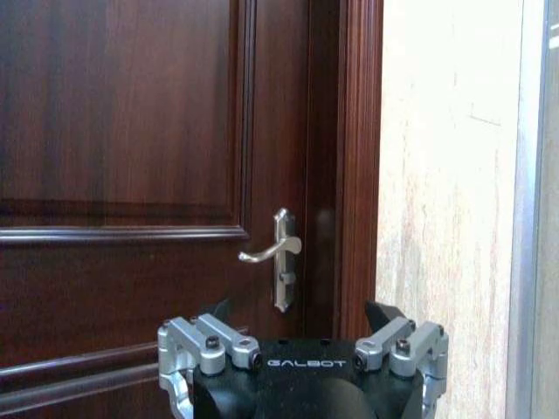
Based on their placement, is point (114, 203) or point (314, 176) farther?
point (314, 176)

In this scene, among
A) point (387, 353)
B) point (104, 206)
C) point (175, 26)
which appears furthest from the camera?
point (175, 26)

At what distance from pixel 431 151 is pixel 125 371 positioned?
631mm

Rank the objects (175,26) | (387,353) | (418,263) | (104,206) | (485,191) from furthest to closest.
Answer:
(485,191) → (418,263) → (175,26) → (104,206) → (387,353)

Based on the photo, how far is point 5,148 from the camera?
14.36 inches

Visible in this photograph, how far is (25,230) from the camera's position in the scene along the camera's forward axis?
373mm

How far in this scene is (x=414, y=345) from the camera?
0.13 m

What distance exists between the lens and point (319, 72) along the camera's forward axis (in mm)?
530

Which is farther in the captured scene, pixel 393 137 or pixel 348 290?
pixel 393 137

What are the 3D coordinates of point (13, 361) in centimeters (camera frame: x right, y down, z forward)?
(-35.8, 14.8, 37.2)

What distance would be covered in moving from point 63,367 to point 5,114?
0.867 feet

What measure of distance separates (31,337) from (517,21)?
1.11m

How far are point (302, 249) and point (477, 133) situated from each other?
1.521ft

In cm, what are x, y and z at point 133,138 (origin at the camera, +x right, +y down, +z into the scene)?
(-23.1, -8.4, 42.9)

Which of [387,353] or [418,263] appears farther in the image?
[418,263]

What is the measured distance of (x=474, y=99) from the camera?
644 mm

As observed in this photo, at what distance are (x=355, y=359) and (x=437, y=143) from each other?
56.7 cm

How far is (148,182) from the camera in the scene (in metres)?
0.44

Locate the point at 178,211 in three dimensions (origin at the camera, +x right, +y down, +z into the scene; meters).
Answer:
(-0.172, -0.001, 0.460)

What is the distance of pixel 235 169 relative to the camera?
50.0 centimetres

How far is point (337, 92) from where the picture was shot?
49.0 centimetres

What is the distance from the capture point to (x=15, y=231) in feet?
1.21

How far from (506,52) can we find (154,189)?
0.84 meters
